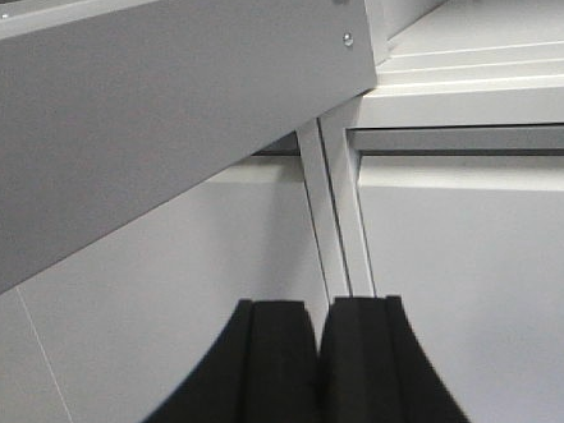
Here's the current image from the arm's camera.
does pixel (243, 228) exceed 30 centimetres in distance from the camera yes
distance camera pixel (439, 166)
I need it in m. about 0.441 metres
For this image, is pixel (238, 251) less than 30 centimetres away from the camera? no
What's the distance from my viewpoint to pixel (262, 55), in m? about 0.345 metres
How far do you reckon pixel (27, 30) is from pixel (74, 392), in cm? about 67.8 centimetres
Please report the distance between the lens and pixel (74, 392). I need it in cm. about 83.2 centimetres
